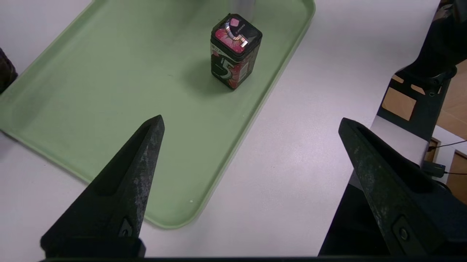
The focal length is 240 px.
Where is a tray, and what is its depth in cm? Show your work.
Pixel: (119, 73)
Endpoints: (74, 20), (250, 122)
Size in the image = √((250 - 74)² + (122 - 20)²) = 203 px
Actual size ≈ 27.0 cm
Distance from the camera = focal length · actual size / size in the image = 240 · 27.0 / 203 = 31.9 cm
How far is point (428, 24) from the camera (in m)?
0.37
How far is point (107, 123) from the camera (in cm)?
28.4
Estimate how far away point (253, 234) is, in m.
0.27
